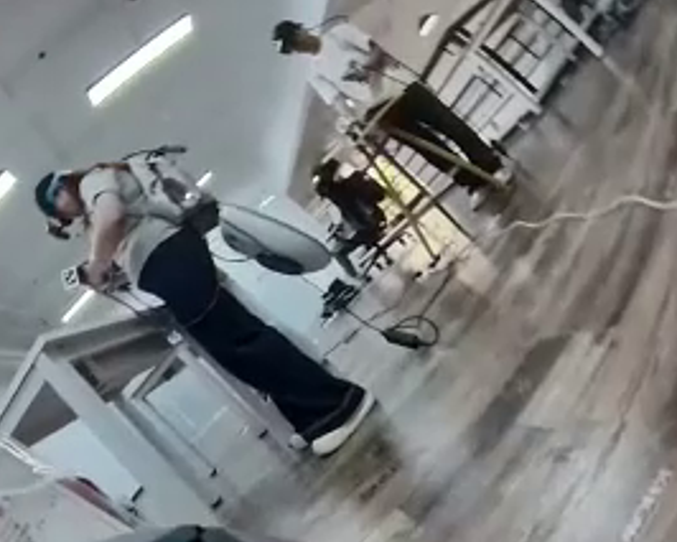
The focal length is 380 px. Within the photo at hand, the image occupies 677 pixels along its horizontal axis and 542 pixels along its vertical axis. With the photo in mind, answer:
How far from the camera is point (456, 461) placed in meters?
0.62

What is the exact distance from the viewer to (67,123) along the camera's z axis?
133.91 inches

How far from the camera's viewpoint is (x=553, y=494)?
16.48 inches

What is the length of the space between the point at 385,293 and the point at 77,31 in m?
3.52

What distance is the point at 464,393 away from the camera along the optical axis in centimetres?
80.6

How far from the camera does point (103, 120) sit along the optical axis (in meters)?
3.84

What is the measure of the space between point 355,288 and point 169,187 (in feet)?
9.92

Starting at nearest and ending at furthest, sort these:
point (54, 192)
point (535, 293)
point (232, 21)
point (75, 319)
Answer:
point (535, 293), point (54, 192), point (232, 21), point (75, 319)

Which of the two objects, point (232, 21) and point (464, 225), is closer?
point (464, 225)

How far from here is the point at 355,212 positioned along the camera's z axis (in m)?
3.88

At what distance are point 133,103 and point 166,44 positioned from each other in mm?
1355

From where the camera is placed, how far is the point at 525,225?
4.517ft

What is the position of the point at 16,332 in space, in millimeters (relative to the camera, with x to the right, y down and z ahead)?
(-4559, 745, 4206)

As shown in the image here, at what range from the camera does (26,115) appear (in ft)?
9.41

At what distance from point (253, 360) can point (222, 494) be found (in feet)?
2.81

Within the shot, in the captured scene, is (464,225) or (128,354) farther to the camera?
(464,225)

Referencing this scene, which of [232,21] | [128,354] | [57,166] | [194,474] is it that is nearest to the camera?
[128,354]

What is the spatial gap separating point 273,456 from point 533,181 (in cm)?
161.5

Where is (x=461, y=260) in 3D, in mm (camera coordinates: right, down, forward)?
(524, -49, 1723)

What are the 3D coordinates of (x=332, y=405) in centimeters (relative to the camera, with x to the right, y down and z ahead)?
(-0.6, 39.4, 111.7)

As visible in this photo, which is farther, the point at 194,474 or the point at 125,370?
the point at 194,474

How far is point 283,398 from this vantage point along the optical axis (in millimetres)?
1133

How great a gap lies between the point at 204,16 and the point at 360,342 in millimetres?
3978
